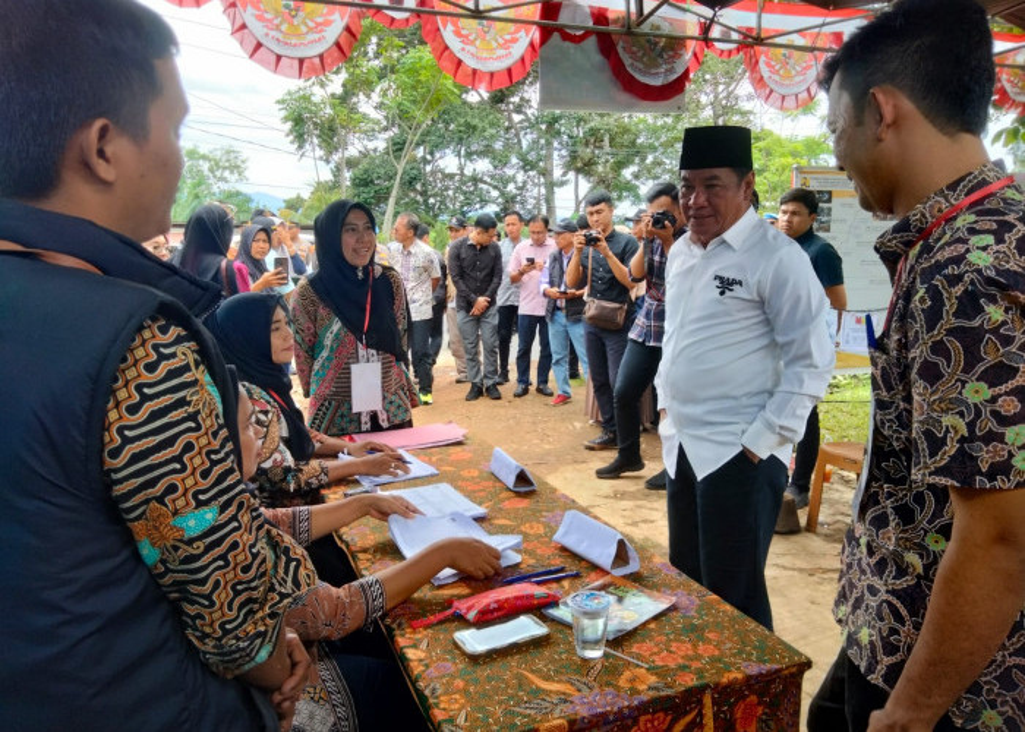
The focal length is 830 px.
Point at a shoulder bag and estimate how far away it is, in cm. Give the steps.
Location: (602, 308)
Endpoints: (587, 251), (612, 330)
Size in pixels = sqrt((612 - 587)^2 + (330 - 251)^2) = 83 px
Actual size: about 48.1 cm
Depth = focal length * actual size / size in pixels = 830 * 48.1 / 83 = 481.0 cm
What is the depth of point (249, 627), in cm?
117.3
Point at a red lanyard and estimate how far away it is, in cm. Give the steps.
Location: (933, 229)
Endpoints: (883, 330), (1008, 176)
Size in pixels = sqrt((1008 - 883)^2 + (330 - 176)^2) = 198 px
Actual size: about 29.8 cm
Depth = focal length * actual size / size in pixels = 830 * 29.8 / 198 = 124.9 cm
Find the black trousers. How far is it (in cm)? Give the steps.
Location: (727, 527)
Endpoints: (721, 466), (738, 609)
Size in pixels = sqrt((738 - 721)^2 + (609 - 466)^2) = 144 px
Actual size: about 39.2 cm
Depth = focal length * actual size / size in pixels = 830 * 39.2 / 144 = 225.9 cm
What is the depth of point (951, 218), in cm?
124.4
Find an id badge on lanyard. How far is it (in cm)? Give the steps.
Location: (366, 371)
Endpoints: (366, 410), (371, 268)
Size in pixels = sqrt((371 - 366)^2 + (410 - 268)^2) = 142 px
Actual size: about 50.5 cm
Depth = focal length * actual size / size in pixels = 830 * 50.5 / 142 = 295.2 cm
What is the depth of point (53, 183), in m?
1.099
